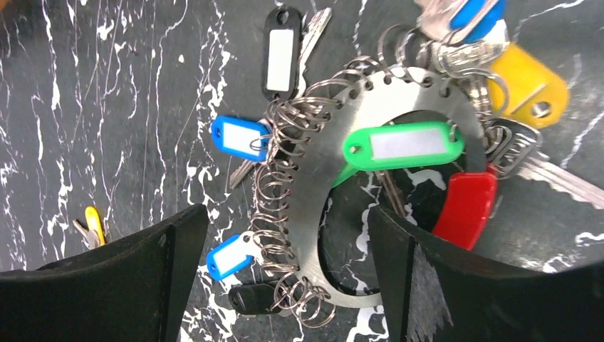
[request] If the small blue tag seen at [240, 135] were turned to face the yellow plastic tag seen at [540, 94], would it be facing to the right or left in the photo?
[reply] Right
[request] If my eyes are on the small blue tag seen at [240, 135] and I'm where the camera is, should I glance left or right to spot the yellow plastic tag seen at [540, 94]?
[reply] Right
